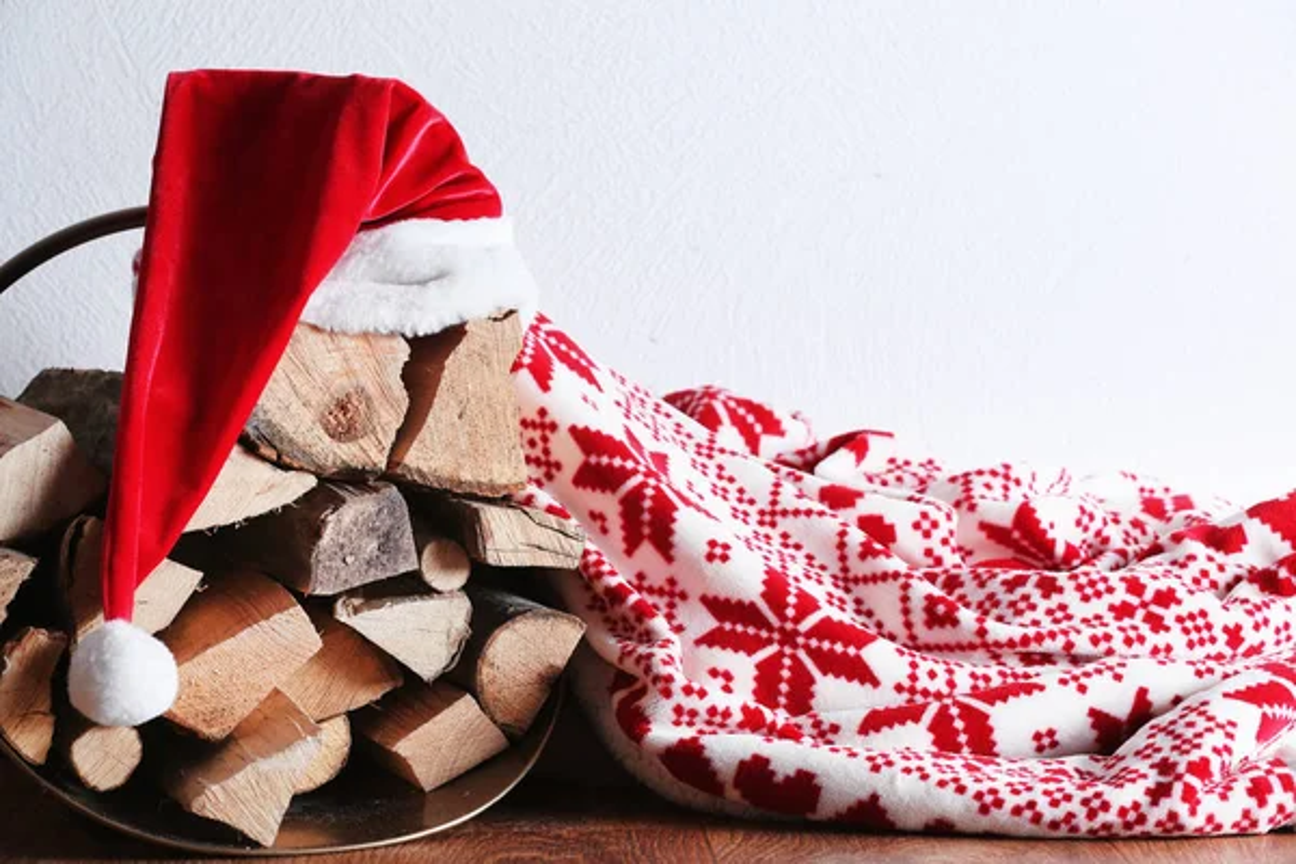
Prompt: At what distance from the camera does the white pom pom appear, in centimeters? Write numbers in words.
Response: One hundred twenty centimetres

Prompt: What is the distance between the camera and the santa hat near (251, 279), in centimeters? Write numbers in words.
Response: One hundred thirty centimetres

Prompt: Next: depth of point (379, 1) minus depth of point (1085, 735). I need it in centimeters. Write numbers in words.
Response: Thirty centimetres

Prompt: please estimate depth for the white fur trim on hat near (424, 277)
I need it in centimeters. Write numbers in words.
Response: One hundred thirty-eight centimetres

Prompt: Give me the depth of point (327, 379). I need it in centimeters. Write numbers in words.
Response: One hundred thirty-three centimetres

Prompt: i need the depth for point (469, 608)
I need it in centimeters. Write numbers in words.
Response: One hundred forty-two centimetres

Prompt: Find the distance between the santa hat near (251, 279) and point (379, 1). I need it in centimeters. Write numbers in words.
Response: Fifty-eight centimetres

